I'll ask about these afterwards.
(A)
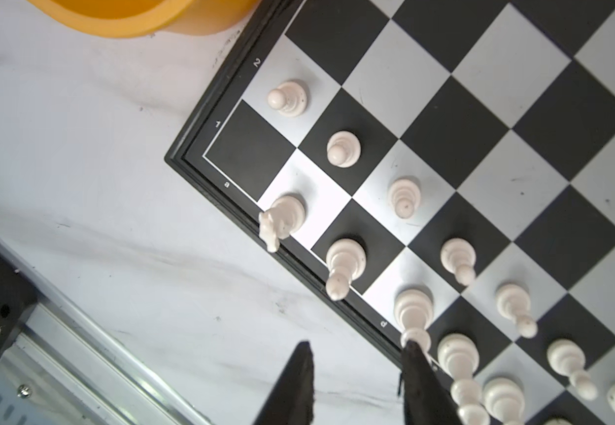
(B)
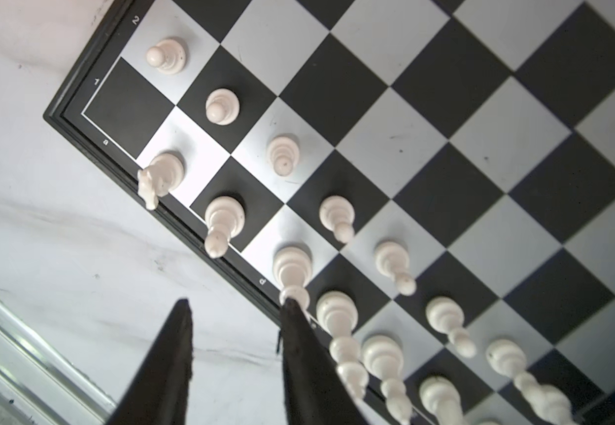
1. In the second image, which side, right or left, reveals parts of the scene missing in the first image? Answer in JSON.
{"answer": "right"}
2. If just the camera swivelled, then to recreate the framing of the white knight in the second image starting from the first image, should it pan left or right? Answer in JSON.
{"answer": "right"}
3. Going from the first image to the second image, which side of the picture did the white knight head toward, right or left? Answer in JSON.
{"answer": "left"}
